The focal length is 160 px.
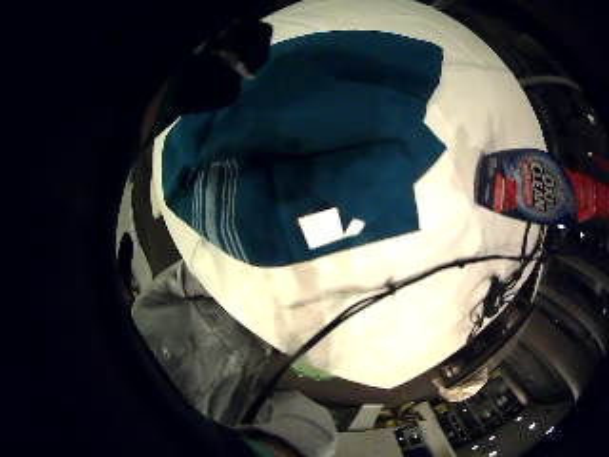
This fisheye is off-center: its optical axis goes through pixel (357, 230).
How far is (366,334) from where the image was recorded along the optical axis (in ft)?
0.739

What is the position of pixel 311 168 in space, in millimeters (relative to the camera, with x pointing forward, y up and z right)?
(143, 61, -45)

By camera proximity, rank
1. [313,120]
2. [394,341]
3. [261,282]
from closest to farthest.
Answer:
[313,120], [261,282], [394,341]

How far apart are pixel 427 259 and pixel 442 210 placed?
0.231 feet

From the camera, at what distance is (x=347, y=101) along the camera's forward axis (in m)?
0.115

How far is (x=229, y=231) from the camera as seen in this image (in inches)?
5.56

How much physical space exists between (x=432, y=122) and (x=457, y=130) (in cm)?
4.5

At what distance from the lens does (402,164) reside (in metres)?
0.154

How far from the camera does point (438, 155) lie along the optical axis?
0.157 m

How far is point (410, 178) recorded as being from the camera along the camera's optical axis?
160 millimetres

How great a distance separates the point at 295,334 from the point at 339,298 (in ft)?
0.356

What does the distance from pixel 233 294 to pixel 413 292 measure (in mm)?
274

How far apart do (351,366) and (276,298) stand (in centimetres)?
23.9

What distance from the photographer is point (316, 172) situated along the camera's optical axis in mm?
145

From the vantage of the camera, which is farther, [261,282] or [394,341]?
[394,341]

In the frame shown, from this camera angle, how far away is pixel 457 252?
20.7 cm

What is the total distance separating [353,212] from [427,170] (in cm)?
9.9

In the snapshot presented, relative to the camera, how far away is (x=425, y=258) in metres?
0.199

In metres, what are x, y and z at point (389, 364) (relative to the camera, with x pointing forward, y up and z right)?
(0.274, -0.318, 0.076)

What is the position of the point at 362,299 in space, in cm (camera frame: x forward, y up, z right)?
(18.5, -8.8, 0.7)

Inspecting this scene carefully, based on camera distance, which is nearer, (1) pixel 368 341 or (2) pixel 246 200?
(2) pixel 246 200

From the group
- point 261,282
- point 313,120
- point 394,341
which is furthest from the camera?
point 394,341

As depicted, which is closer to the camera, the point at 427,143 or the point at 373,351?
the point at 427,143
